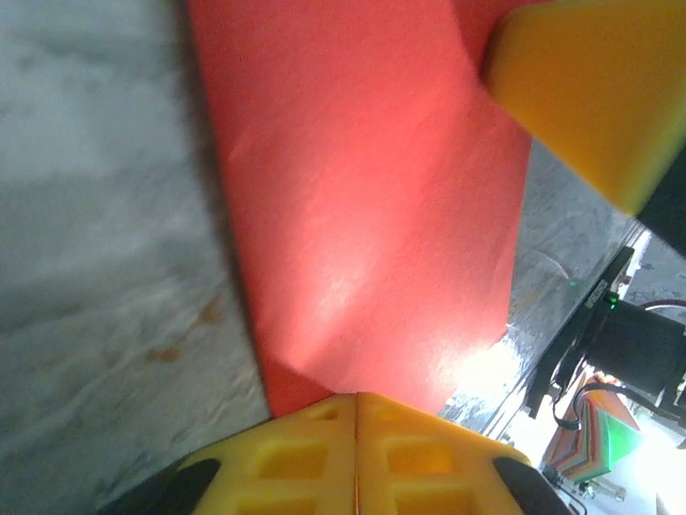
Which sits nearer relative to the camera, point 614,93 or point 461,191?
point 614,93

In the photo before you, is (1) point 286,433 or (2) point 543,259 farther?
(2) point 543,259

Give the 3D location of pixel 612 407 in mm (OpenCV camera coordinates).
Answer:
(409, 231, 644)

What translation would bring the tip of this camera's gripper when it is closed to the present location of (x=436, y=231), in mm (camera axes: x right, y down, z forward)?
(19, -41, 4)

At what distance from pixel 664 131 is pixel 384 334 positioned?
0.208ft

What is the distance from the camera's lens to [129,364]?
51 mm

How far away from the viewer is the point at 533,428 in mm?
389

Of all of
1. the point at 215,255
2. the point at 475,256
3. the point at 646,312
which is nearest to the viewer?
the point at 215,255

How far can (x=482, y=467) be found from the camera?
0.198 ft

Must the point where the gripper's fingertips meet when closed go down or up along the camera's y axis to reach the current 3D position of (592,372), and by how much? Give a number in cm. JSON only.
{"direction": "down", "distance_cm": 6.7}

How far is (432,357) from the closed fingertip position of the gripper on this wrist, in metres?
0.043

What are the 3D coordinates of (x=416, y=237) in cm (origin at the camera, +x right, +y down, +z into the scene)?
(1.5, -0.4, 9.1)

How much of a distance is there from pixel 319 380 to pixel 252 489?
0.028 meters

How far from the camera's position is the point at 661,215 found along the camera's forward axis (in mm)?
68

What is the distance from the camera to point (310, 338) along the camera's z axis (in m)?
0.075

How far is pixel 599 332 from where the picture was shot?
33.6 centimetres

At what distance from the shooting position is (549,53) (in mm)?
73

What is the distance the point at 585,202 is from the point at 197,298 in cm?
20.6

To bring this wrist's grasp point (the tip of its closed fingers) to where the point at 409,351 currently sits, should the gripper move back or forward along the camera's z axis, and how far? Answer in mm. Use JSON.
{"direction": "forward", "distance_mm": 19}

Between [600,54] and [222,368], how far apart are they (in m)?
0.077

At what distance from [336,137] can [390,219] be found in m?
0.024

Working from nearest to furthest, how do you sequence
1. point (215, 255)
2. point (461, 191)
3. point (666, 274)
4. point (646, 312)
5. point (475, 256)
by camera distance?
1. point (215, 255)
2. point (461, 191)
3. point (475, 256)
4. point (646, 312)
5. point (666, 274)

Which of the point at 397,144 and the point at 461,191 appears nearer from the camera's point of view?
the point at 397,144

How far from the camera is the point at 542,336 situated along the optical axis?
10.22 inches

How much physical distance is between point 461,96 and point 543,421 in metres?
0.435

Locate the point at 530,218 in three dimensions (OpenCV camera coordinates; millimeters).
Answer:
(65, -14, 149)

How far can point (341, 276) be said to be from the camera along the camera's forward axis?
0.249 ft
